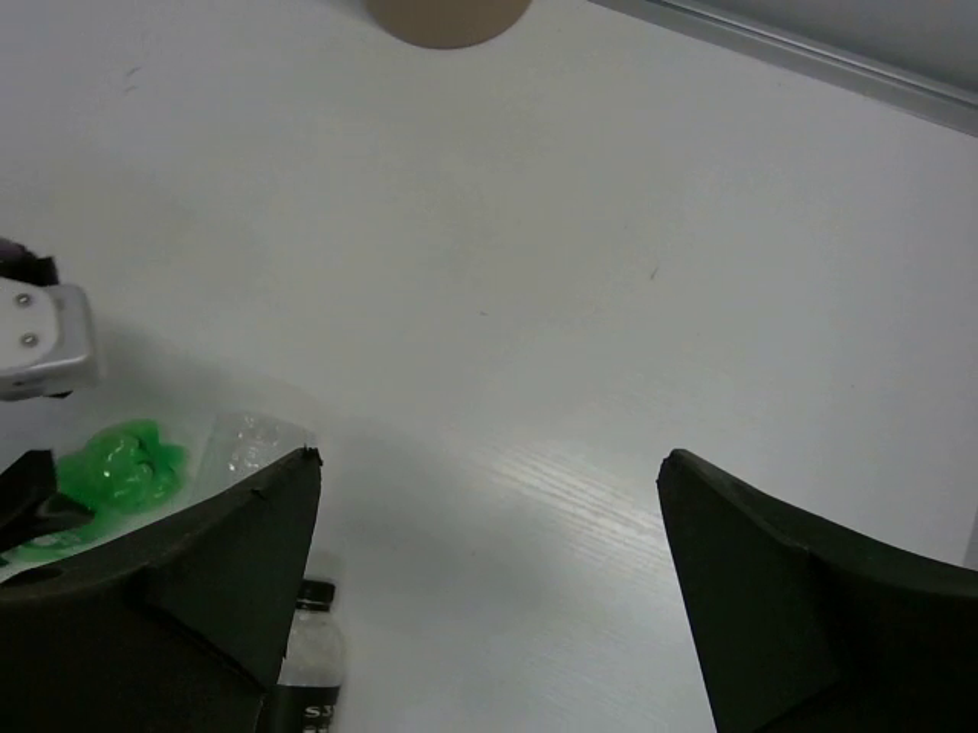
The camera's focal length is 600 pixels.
In top-left-origin pixel coordinates, would checking whether the y of the black cap at 317,594 exceeds the y of the bottle at 300,706 return true?
Answer:
no
If something struck the black cap at 317,594 on its right as seen in the photo, would the black cap at 317,594 move toward the middle or the edge of the frame?
Answer:
the edge
Compared with the spot now at the image centre, does the black cap at 317,594 slip out of the picture earlier or later when the camera turns left?
Answer:
later
Moving the bottle at 300,706 which way, left or right, would make it more off-centre in the picture?
Answer:
left
